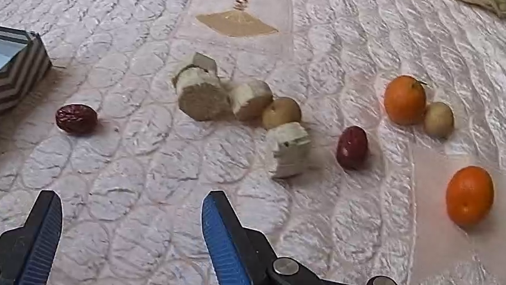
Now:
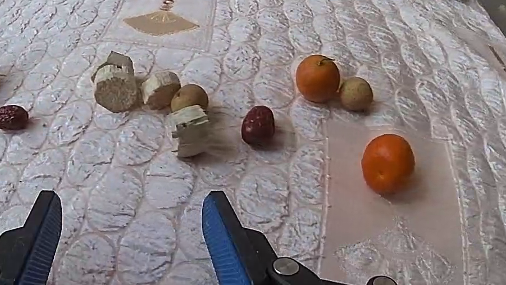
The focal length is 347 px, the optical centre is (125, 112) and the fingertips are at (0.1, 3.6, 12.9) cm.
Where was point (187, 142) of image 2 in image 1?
[287, 162]
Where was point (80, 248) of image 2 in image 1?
[165, 277]
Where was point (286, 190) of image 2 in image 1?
[379, 218]
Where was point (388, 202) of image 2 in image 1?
[465, 234]
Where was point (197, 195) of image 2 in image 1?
[294, 221]
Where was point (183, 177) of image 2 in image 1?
[278, 200]
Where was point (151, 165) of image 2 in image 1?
[242, 184]
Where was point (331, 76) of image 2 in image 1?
[421, 99]
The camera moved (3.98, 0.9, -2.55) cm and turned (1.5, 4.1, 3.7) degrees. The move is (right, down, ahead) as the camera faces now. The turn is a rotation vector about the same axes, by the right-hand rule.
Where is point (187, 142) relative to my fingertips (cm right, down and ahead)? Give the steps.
Match in image 1: (287, 162)
Lens distortion: too large to triangulate
Estimated depth ≈ 20.1 cm
Right of the camera = (x − centre x) × depth / focal length = (187 − 125) × 20.1 / 347 = 3.6 cm
Down from the camera = (y − centre y) × depth / focal length = (142 − 112) × 20.1 / 347 = 1.7 cm
Offset = (right, down, depth) − fingertips = (3.6, 1.7, 20.1) − (0.1, 3.6, 12.9) = (3.5, -1.9, 7.2) cm
If I closed now, would that point be between the fingertips? no
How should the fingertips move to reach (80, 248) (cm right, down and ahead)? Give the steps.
Match in image 1: (165, 277)
Lens distortion: too large to triangulate
Estimated depth ≈ 18.4 cm
Right of the camera ≈ -2.6 cm
Down from the camera ≈ 7.7 cm
Offset = (right, down, depth) − fingertips = (-2.6, 7.7, 18.4) − (0.1, 3.6, 12.9) = (-2.7, 4.1, 5.5) cm
If I closed now, would that point be between the fingertips? no
